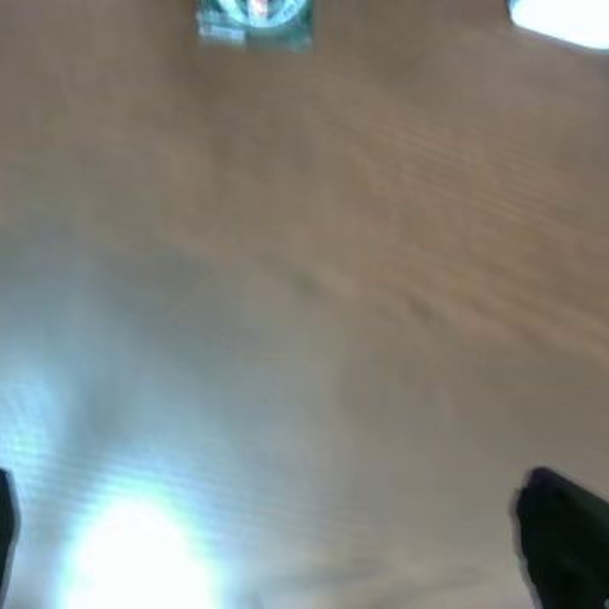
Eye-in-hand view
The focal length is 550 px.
Getting the TCP in line with the green box at 252,24 takes 0.6 centimeters left and 7.9 centimeters up.
In the pointing direction, the distance still to close between the jaws and the green box at 252,24 is 27.3 centimeters.
